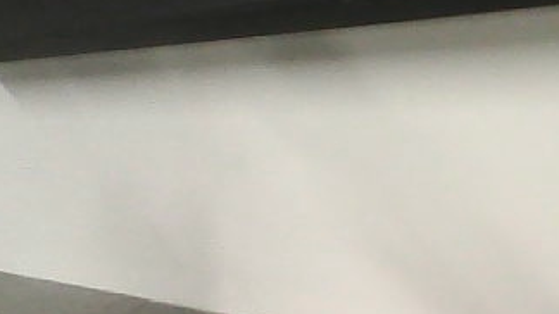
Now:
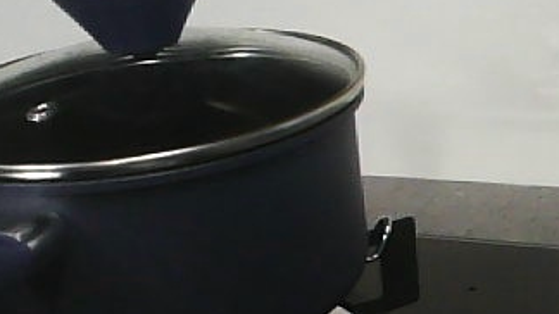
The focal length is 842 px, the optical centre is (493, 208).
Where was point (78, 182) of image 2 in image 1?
out of view
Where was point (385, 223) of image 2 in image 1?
out of view
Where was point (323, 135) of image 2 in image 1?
out of view
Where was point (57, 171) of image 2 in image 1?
out of view
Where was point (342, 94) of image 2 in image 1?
out of view
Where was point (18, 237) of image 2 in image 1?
out of view
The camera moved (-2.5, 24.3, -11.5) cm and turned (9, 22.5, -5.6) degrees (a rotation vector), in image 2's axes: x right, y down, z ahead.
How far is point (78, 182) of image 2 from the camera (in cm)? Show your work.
Same point in image 1: out of view, so can't triangulate
Depth by eye: about 26.8 cm
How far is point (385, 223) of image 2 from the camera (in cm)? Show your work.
Same point in image 1: out of view, so can't triangulate
Depth by eye: about 41.9 cm
